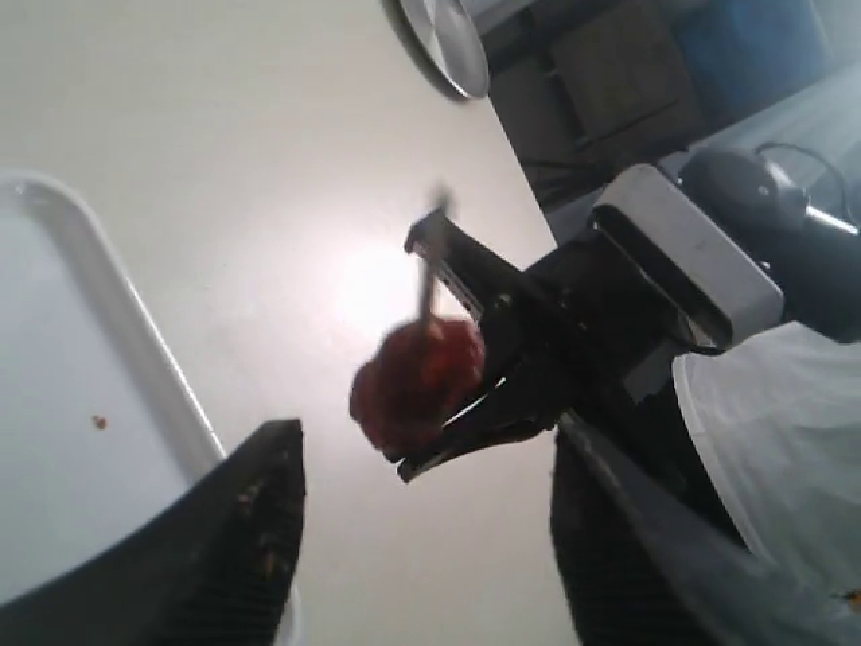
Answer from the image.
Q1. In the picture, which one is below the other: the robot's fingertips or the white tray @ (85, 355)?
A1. the robot's fingertips

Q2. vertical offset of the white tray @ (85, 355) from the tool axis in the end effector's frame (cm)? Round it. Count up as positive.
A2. -6

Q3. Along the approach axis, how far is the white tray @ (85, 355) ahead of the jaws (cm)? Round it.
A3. 17

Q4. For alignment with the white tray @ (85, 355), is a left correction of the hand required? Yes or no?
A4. yes

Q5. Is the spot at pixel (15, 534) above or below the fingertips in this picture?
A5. below

